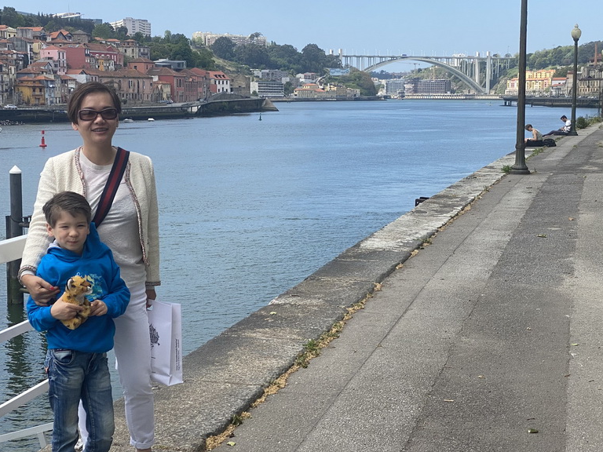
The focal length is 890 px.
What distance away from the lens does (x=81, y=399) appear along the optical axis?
12.0ft

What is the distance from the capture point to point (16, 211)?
15.2 m

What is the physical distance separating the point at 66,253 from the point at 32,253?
168 mm

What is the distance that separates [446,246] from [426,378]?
5.22 meters

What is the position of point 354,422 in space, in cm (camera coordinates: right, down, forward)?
(28, 104, 471)

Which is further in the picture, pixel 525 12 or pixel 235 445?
pixel 525 12

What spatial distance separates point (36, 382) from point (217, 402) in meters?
6.65

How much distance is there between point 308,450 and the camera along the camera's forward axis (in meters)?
4.34

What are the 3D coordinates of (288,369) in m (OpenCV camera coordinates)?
(-0.08, 0.92, 5.70)

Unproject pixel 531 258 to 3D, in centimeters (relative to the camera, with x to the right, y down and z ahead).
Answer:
(248, 35, 959)

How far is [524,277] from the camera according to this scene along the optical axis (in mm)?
8590

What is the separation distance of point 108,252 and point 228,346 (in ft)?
9.17

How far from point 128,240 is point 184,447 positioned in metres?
1.17

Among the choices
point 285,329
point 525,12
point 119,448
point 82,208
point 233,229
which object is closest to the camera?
point 82,208

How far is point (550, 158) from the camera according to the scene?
24.2 m

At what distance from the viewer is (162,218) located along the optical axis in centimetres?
2791

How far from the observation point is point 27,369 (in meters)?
11.8

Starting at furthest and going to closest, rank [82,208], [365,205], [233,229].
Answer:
[365,205] → [233,229] → [82,208]

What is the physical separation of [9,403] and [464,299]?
4442 millimetres

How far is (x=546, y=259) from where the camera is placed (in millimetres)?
9526

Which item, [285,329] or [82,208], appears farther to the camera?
[285,329]

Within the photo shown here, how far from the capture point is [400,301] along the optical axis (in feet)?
25.0
